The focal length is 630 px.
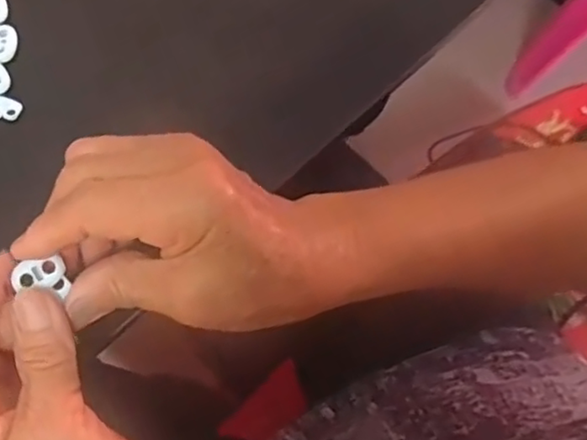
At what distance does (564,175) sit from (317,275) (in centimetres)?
11.7

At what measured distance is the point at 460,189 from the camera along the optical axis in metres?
0.282

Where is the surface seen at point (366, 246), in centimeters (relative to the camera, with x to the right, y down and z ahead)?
(2.4, 1.1, 25.8)

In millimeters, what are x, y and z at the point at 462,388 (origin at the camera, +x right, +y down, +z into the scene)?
(89, 97, 388)

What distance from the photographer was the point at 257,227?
224mm

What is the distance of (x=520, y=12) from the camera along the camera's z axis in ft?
4.263

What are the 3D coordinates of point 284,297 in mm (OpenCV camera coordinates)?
(-5, 29, 238)

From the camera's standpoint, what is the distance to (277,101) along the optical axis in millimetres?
366

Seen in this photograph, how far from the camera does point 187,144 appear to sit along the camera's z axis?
23.4 centimetres

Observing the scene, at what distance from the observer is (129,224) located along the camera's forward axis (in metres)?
0.211

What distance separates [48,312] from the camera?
0.736 ft

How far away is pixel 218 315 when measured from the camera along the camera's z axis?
231 mm

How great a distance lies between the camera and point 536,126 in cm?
76.2

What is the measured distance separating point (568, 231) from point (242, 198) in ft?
0.500
